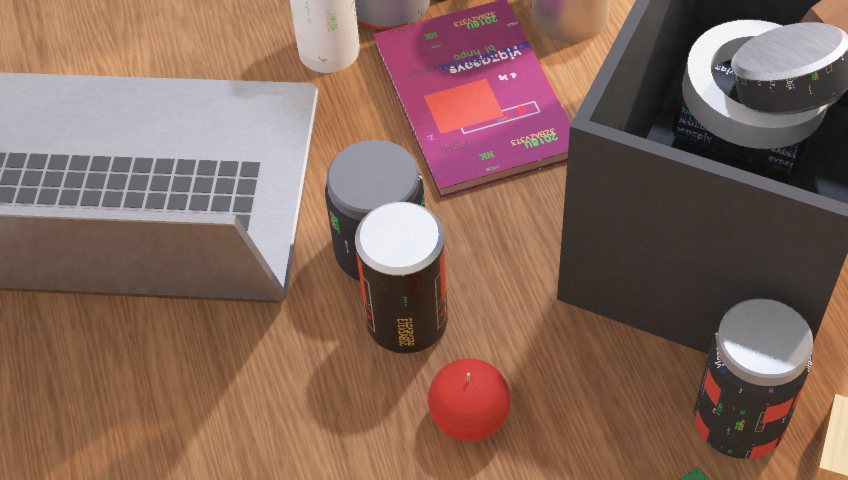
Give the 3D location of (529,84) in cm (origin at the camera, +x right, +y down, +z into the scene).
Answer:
(9.5, -14.0, 123.1)

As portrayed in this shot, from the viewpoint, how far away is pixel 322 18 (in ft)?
3.96

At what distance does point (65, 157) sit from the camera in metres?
1.20

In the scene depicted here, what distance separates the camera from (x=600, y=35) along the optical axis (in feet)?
4.20

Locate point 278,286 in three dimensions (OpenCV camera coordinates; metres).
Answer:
(-0.115, 0.037, 1.084)

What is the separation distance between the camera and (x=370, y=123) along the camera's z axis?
1.23 m

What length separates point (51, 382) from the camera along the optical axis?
108.8cm

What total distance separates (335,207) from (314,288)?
0.303 feet

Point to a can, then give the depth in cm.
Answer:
(403, 276), 99.5 cm

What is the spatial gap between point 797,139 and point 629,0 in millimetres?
335

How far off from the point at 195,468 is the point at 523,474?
0.817ft

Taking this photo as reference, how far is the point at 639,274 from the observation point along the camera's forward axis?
1.04m

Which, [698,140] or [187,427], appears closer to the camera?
[187,427]

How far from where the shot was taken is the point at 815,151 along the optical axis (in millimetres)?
1188

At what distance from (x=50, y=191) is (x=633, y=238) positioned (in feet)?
1.68

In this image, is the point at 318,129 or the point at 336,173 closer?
the point at 336,173

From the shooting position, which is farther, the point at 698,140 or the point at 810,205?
the point at 698,140

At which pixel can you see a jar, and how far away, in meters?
[753, 378], 0.931 meters

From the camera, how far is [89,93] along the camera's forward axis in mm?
1248
